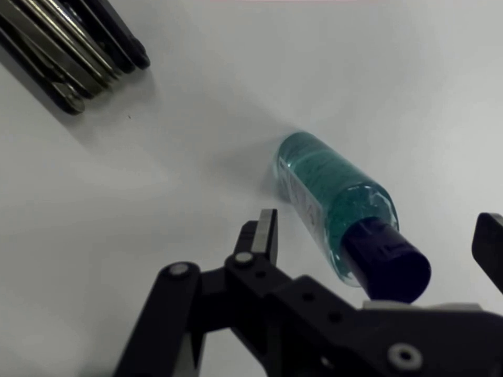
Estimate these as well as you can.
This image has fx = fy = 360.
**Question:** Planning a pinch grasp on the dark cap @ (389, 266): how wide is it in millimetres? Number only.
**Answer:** 22

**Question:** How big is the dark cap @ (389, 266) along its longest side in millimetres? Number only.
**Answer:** 33

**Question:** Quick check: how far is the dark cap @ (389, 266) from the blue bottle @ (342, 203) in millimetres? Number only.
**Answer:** 31

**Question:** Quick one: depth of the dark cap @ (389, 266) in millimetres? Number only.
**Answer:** 118

